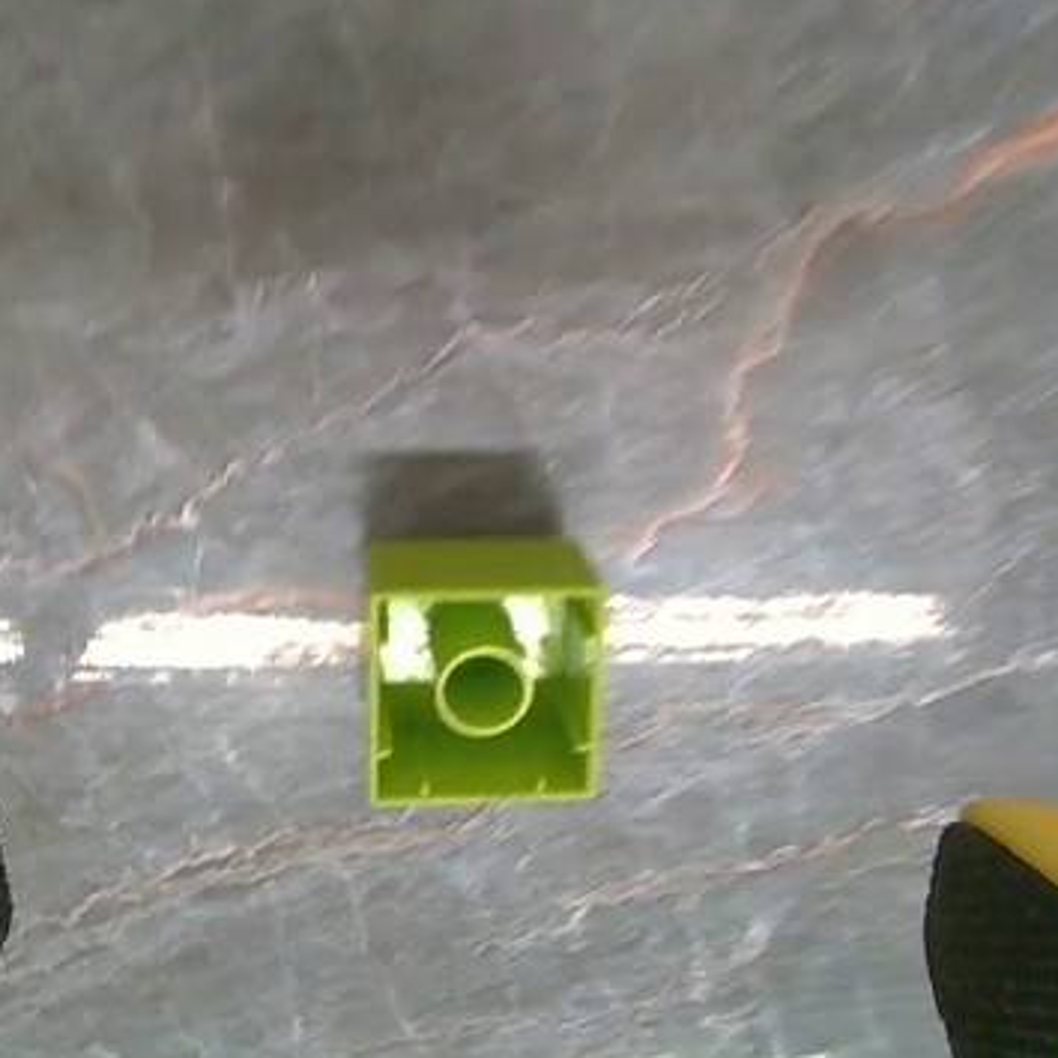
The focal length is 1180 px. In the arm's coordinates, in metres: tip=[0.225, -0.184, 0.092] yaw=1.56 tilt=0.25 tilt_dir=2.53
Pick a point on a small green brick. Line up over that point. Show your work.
Small green brick: pixel (482, 626)
Where the gripper would land: (399, 559)
Gap right in the image ≈ 0.011 m
Gap up in the image ≈ -0.011 m
Image right, in the arm's axes = (cos(yaw), sin(yaw)) = (cos(1.56), sin(1.56)) = (0.011, 1.000)
Image up, in the arm's axes = (-sin(yaw), cos(yaw)) = (-1.000, 0.011)
Move = gap right × image right + gap up × image up = 0.011 × (0.011, 1.000) + (-0.011) × (-1.000, 0.011) = (0.011, 0.011) m
Target = tip + move = (0.225, -0.184) + (0.011, 0.011) = (0.236, -0.173) m
Distance to move = √(0.011² + 0.011²) = 0.016 m
Lined up to begin with (within 0.02 m)? 0.016 < 0.02, so yes
